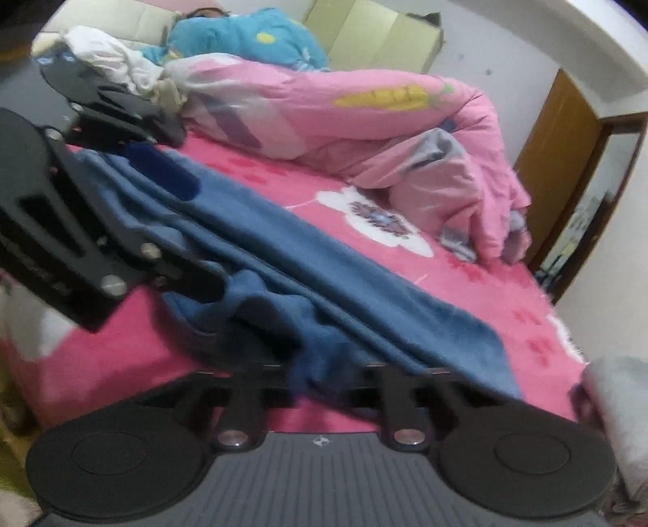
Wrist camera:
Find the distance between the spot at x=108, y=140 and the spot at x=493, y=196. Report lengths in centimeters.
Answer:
My estimate is 79 cm.
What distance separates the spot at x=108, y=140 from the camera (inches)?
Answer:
The depth is 5 in.
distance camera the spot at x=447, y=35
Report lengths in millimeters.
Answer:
Depth: 1772 mm.
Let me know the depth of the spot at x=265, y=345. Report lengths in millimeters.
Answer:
Roughly 151 mm.
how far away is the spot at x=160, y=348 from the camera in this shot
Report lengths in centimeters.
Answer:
It's roughly 16 cm from the lens.
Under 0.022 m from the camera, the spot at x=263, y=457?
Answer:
no
